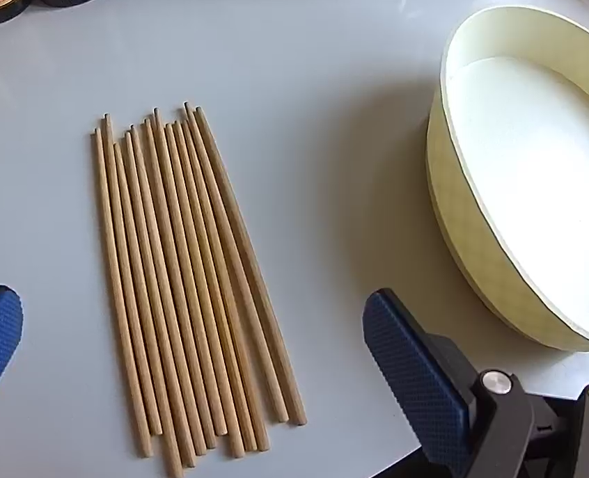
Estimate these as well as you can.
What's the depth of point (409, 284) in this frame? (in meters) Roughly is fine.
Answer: 0.28 meters.
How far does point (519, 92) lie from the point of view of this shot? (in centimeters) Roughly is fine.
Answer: 33 centimeters.
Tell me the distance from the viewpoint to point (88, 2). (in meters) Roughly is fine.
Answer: 0.35 meters.
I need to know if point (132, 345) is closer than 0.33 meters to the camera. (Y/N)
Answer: Y.
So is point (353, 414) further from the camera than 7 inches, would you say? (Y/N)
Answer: Y.
